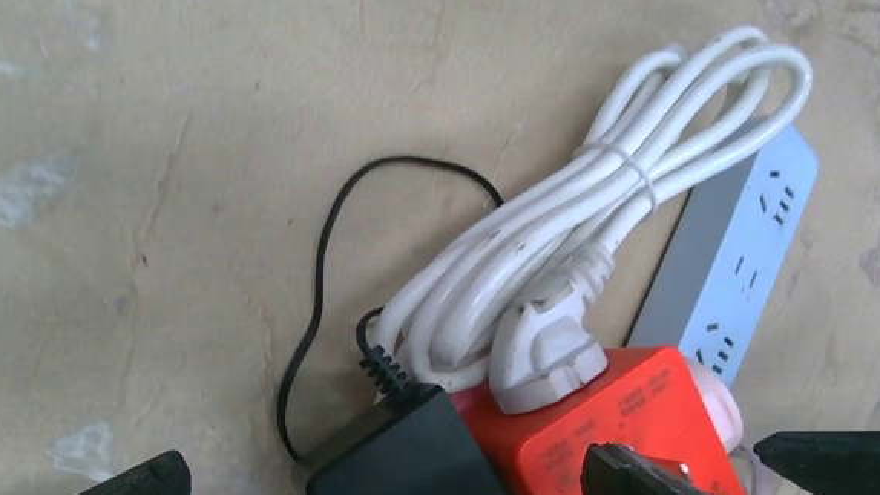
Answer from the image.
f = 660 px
Q1. Would the grey power strip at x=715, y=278 be in the half of this photo touching the neighbouring image if the neighbour went on the left?
A1. no

Q2. Shifting the gripper to the camera's left: is that moving closer to the grey power strip?
A2. no

